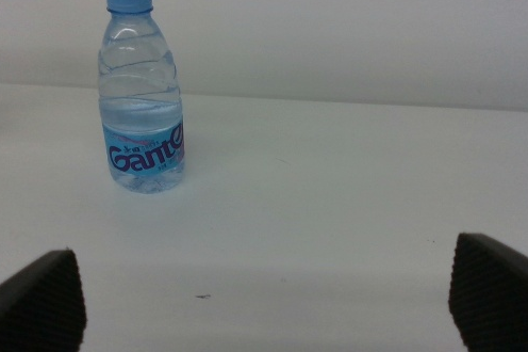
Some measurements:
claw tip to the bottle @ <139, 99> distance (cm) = 27.4
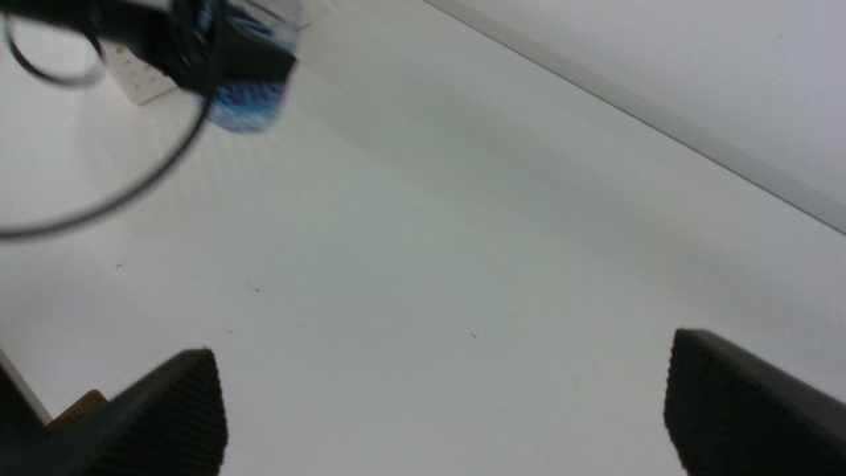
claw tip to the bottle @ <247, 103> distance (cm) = 34.0
